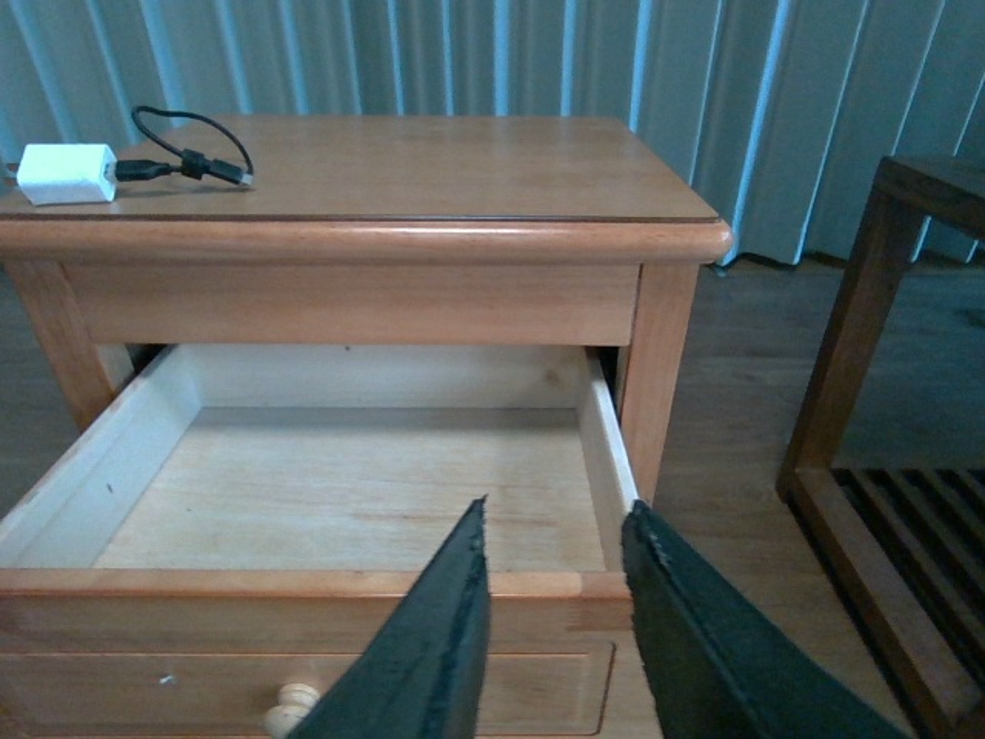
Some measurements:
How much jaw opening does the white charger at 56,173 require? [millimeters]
I'd put it at 36 millimeters.
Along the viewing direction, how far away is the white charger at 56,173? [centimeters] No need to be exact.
The depth is 37 centimeters.
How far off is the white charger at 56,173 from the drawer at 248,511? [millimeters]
~249 millimeters
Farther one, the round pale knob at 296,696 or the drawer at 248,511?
The drawer is the farther one.
